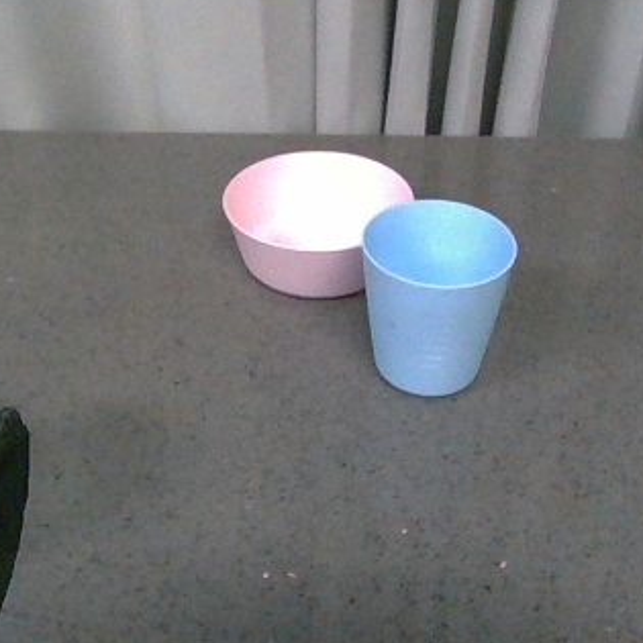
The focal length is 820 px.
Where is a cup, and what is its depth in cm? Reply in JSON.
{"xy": [437, 256], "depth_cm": 44.2}
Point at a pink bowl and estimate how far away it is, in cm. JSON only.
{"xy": [301, 209], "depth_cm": 56.1}
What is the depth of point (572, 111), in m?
0.685
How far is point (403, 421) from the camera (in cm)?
41.0
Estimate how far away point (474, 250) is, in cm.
42.9
